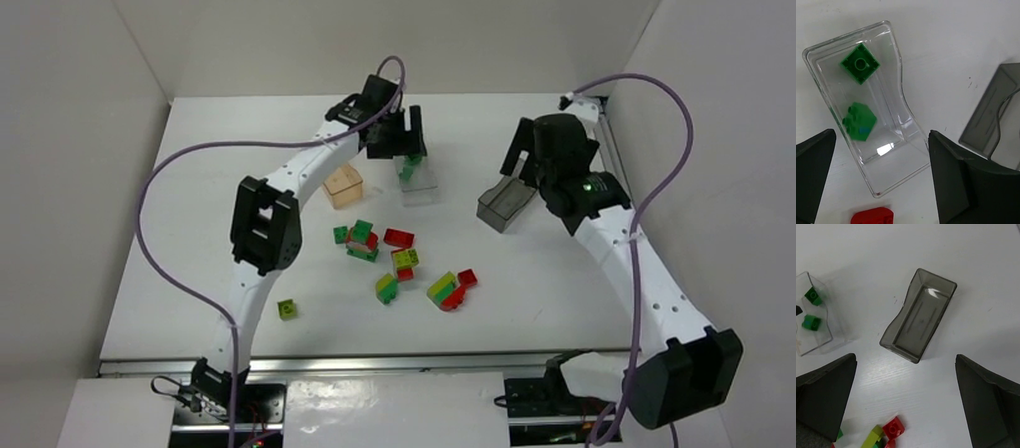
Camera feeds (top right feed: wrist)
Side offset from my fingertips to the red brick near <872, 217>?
For the red brick near <872, 217>: 0.013 metres to the left.
